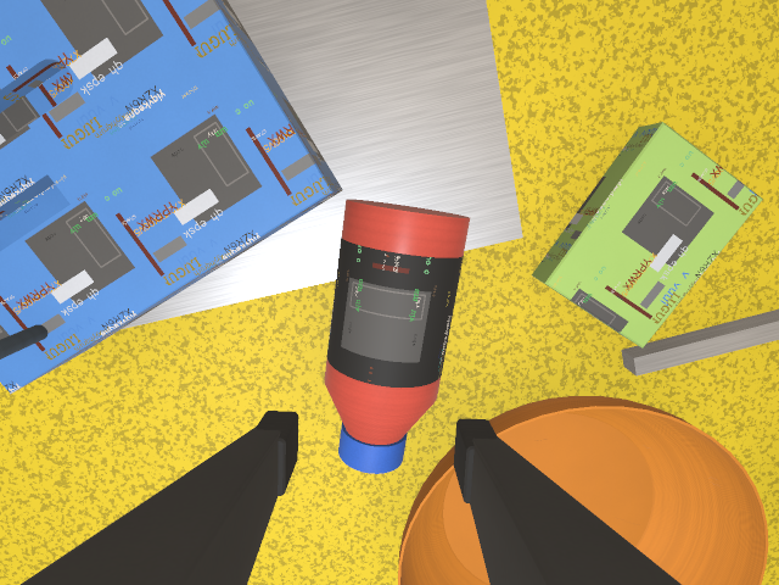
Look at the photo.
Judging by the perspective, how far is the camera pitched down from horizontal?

Approximately 76°

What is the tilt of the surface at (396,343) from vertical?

Approximately 87°

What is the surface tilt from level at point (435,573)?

Approximately 49°

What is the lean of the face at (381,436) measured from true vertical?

Approximately 60°

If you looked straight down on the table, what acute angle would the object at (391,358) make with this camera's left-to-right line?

Approximately 82°

